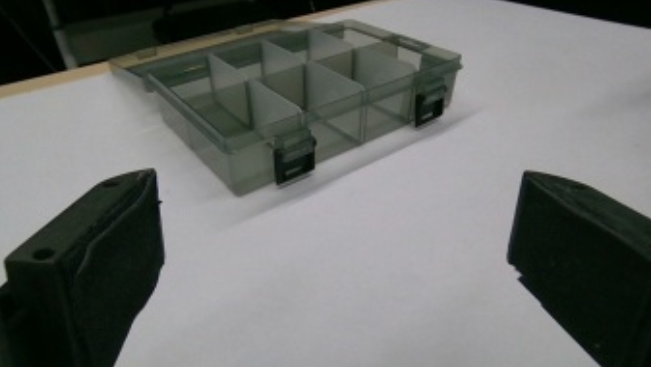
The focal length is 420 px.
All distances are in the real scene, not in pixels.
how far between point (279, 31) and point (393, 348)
~39.9 centimetres

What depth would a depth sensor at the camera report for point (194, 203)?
~23.9 centimetres

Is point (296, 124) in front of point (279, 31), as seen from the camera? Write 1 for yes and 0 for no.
1

